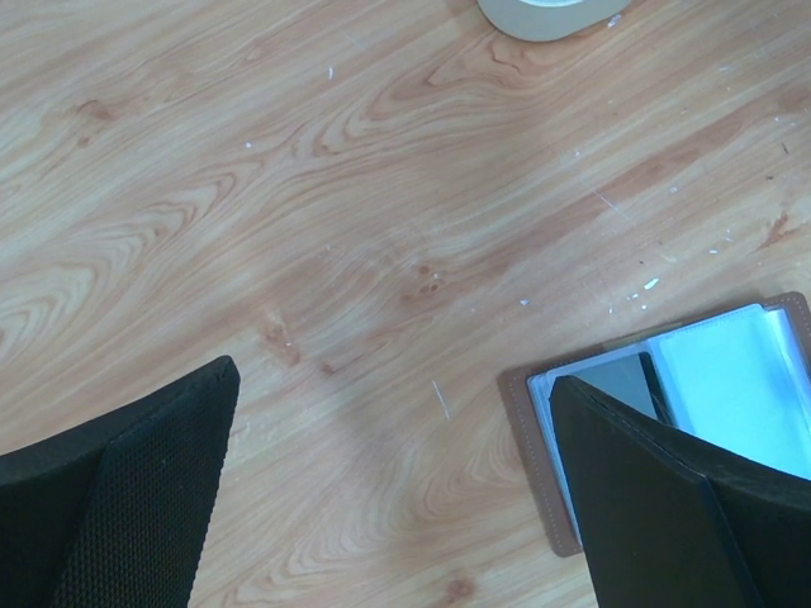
[request] If you pull the wallet located at x=727, y=374 toward the centre of the photo, on which side of it are you, left or right?
Options: right | left
[reply] left
[request] Suppose the planner mirrors the frame horizontally. Which side, left or right, holds the wallet located at x=727, y=374?
Options: left | right
[reply] left
